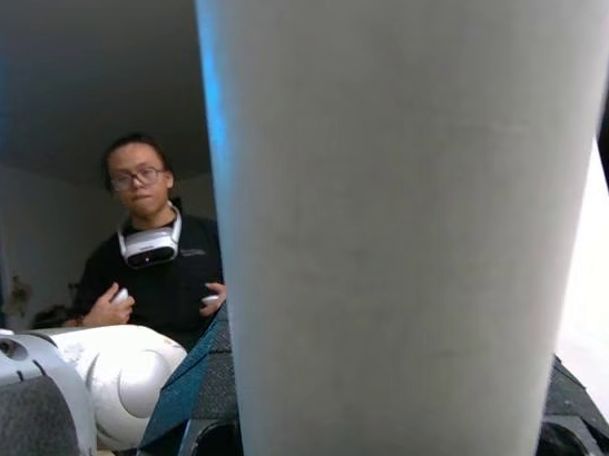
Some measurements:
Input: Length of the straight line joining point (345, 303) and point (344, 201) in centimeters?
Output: around 1.1 cm
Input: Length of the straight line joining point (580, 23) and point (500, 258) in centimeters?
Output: around 2.3 cm
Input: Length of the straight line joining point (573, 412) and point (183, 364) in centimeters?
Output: around 6.1 cm
